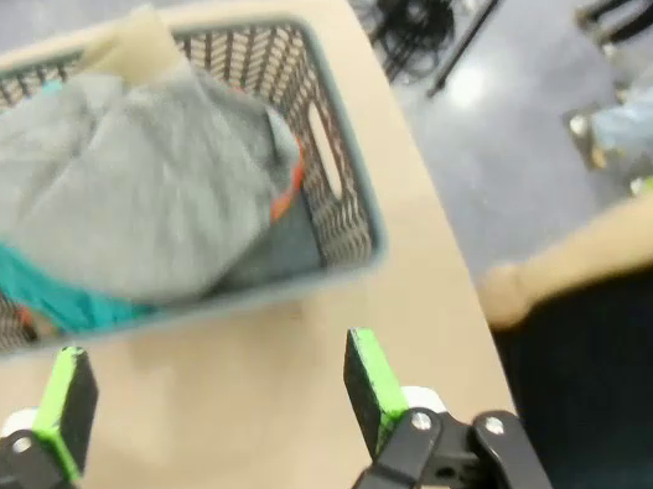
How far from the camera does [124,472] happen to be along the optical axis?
37.4 cm

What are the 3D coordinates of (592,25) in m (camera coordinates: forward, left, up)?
(1.538, -1.153, 0.928)

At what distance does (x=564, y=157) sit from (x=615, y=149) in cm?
23.5

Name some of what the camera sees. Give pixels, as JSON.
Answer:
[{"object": "orange-red garment", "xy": [294, 177]}, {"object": "tan-beige garment", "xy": [134, 42]}]

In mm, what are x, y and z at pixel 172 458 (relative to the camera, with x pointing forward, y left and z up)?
(377, 143, -203)

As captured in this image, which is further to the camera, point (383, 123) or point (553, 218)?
point (553, 218)

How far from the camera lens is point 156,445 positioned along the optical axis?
0.38 m

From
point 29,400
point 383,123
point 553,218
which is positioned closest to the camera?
point 29,400

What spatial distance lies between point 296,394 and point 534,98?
4.725 feet

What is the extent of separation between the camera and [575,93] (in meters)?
1.43

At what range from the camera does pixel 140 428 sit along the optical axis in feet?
1.27

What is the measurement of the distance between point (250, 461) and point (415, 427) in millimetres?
336

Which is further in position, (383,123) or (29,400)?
(383,123)

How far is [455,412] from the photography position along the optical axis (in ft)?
1.24

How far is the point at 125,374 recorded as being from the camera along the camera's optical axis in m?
0.40

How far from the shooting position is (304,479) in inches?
14.45

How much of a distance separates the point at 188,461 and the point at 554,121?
4.957 feet

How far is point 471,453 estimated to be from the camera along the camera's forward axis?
9.0 cm
